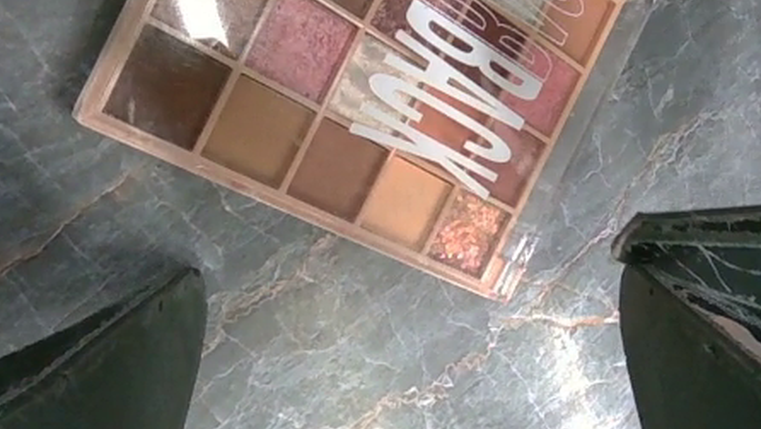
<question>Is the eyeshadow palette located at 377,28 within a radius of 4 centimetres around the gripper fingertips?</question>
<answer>No</answer>
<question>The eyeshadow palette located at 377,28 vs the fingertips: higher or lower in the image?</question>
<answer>Higher</answer>
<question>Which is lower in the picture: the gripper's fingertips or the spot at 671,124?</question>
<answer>The gripper's fingertips</answer>
